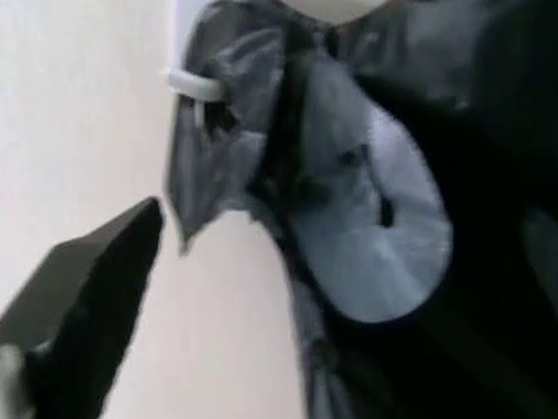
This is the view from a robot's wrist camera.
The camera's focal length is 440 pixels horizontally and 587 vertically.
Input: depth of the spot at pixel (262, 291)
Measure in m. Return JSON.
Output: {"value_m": 0.248}
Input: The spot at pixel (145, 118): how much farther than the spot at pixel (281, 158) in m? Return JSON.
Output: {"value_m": 0.092}
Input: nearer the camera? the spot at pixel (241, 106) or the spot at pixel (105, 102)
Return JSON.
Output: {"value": "spot at pixel (241, 106)"}
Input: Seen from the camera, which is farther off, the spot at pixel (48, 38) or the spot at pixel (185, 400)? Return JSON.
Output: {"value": "spot at pixel (185, 400)"}
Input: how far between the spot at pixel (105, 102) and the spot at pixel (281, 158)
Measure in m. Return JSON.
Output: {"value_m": 0.151}
